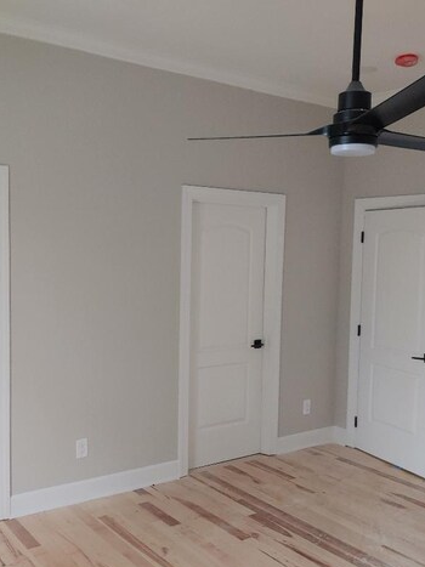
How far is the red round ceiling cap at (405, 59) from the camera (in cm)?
357.1
